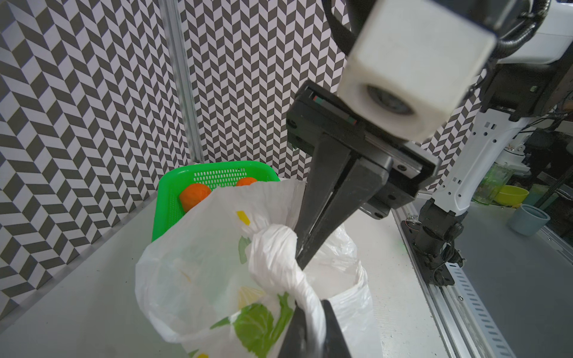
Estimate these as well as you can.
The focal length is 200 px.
claw tip to the loose knot @ (279, 251) distance: 0.03 metres
